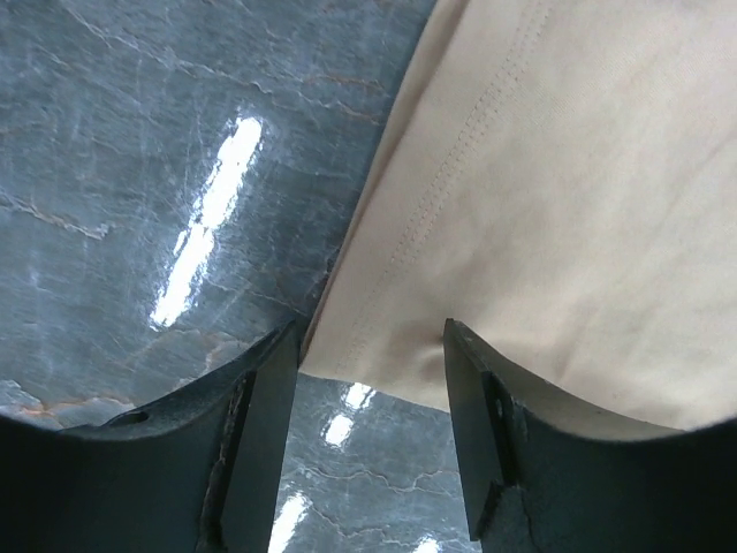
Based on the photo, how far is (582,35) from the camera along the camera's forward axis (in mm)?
137

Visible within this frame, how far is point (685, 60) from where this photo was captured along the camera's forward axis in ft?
0.468

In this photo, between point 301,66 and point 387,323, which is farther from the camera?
point 387,323

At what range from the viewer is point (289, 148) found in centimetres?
13.7

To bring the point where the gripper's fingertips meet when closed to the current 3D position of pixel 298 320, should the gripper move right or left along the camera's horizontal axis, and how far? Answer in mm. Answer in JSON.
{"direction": "left", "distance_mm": 24}

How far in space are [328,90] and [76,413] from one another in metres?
0.135

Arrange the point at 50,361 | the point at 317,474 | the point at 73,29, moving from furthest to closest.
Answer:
the point at 317,474
the point at 50,361
the point at 73,29

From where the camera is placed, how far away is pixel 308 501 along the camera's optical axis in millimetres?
171

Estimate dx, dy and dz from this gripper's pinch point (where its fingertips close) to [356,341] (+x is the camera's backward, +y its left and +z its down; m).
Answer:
(-0.006, 0.005, 0.003)

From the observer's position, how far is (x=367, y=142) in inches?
5.47

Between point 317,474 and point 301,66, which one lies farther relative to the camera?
point 317,474

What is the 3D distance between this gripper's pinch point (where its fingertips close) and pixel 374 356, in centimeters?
1.2

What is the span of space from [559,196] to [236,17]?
0.370ft

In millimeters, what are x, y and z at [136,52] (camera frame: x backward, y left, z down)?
(-125, 67, -63)

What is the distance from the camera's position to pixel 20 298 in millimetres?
139

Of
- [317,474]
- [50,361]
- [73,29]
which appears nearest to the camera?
[73,29]

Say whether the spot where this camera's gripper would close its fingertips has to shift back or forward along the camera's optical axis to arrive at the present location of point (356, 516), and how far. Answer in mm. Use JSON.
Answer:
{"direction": "forward", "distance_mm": 26}

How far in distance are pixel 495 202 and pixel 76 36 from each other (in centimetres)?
13.1

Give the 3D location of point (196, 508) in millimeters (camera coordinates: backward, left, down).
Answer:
(-66, 26, 34)

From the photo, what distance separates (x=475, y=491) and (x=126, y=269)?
12.0 centimetres

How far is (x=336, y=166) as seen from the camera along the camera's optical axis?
5.50 inches

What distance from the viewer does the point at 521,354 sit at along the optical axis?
0.536ft

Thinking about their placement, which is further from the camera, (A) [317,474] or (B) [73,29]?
(A) [317,474]

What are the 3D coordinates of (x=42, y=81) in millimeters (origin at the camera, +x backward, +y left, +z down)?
(-125, 93, -55)

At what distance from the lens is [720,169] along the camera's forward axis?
0.154 meters

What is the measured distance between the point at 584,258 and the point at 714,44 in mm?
78

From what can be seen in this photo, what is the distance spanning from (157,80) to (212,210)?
39 mm
